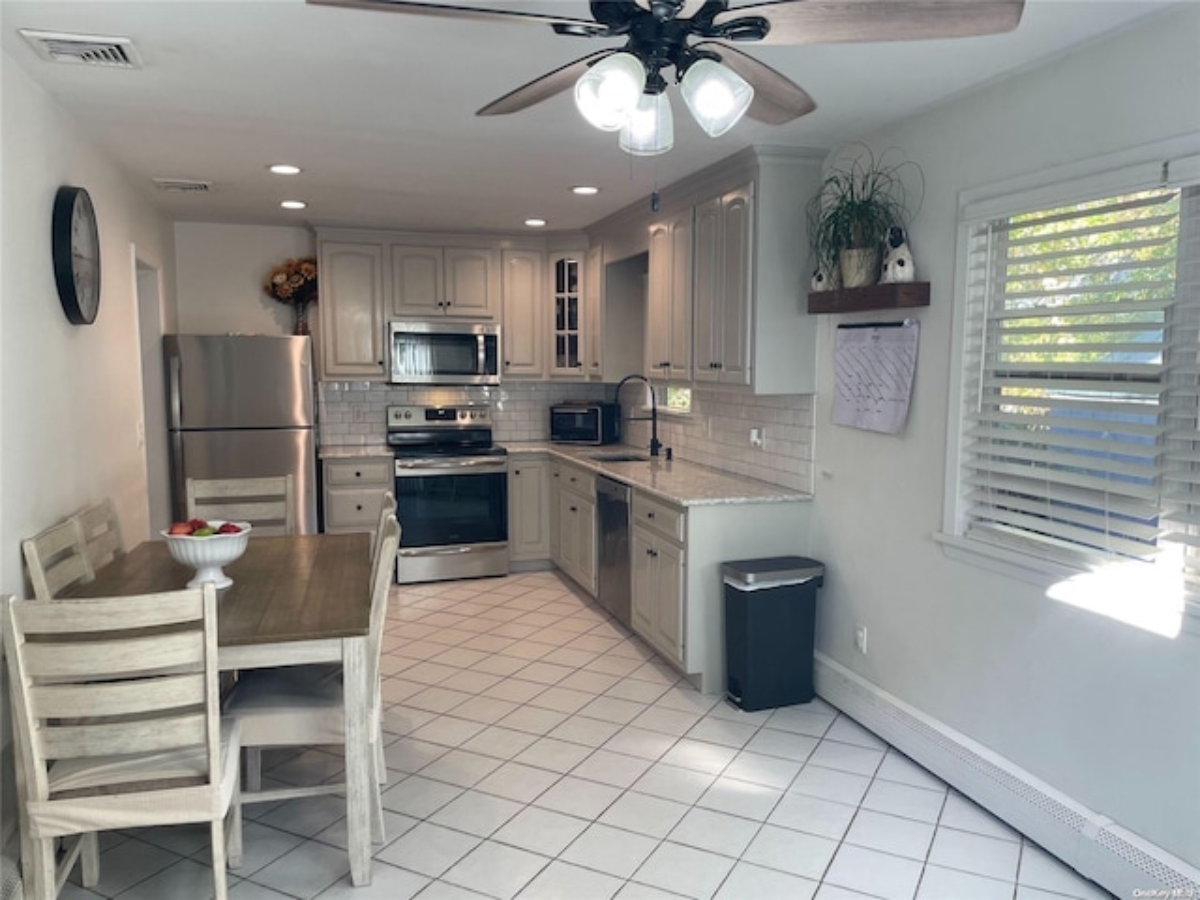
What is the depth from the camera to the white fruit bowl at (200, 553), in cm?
263.3
